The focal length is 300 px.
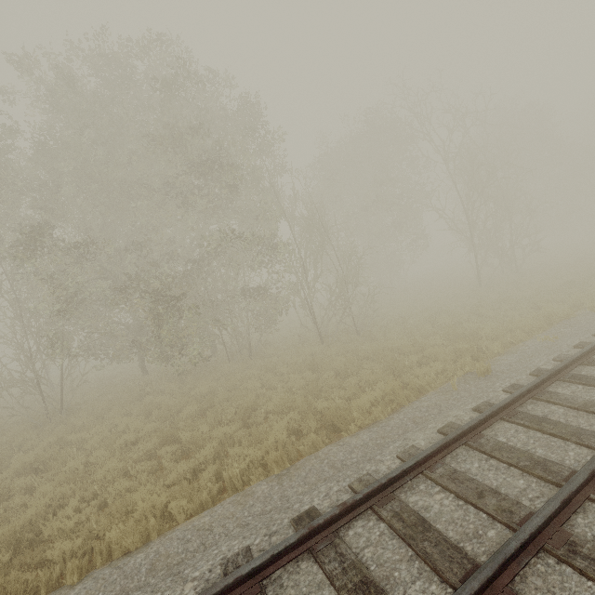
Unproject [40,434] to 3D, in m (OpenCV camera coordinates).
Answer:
(-9.71, 5.18, 11.24)

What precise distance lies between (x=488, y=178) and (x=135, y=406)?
22.5 metres

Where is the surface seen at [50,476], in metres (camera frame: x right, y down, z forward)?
(-6.73, 4.88, 8.11)

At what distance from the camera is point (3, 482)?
821 cm

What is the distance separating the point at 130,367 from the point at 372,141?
25933mm

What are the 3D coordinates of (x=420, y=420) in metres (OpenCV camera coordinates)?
(2.54, 2.54, 6.13)

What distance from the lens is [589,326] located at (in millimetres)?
8758

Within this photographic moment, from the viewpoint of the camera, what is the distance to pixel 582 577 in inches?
109

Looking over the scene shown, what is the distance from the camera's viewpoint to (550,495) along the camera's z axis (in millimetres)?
3643

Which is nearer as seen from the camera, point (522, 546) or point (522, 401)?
point (522, 546)

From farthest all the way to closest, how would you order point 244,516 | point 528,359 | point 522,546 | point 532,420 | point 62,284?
1. point 62,284
2. point 528,359
3. point 532,420
4. point 244,516
5. point 522,546

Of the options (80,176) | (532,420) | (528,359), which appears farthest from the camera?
(80,176)

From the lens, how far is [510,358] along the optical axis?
8094 millimetres

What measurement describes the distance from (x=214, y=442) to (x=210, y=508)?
1.68 m

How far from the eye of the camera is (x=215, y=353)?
1798 centimetres

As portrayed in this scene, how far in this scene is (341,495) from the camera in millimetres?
4434

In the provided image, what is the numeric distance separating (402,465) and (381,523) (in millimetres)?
880

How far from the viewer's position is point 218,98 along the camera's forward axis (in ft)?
51.4

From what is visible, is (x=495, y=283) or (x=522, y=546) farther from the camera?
(x=495, y=283)

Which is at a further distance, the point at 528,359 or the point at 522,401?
the point at 528,359

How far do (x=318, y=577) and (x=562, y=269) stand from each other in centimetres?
2565

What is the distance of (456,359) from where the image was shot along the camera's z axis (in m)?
9.32
